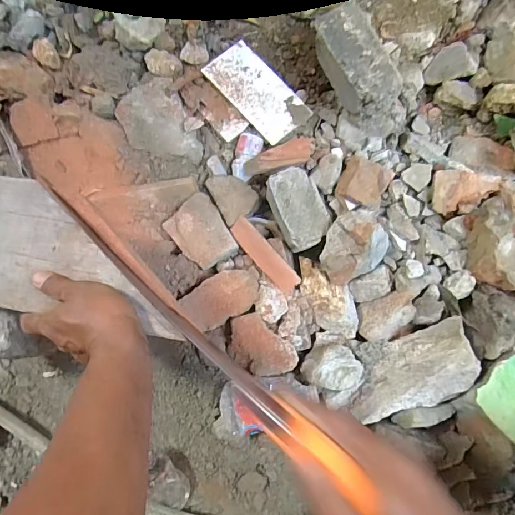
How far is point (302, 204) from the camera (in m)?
0.583
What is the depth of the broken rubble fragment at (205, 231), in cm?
62.9
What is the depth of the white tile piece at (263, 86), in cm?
66.6
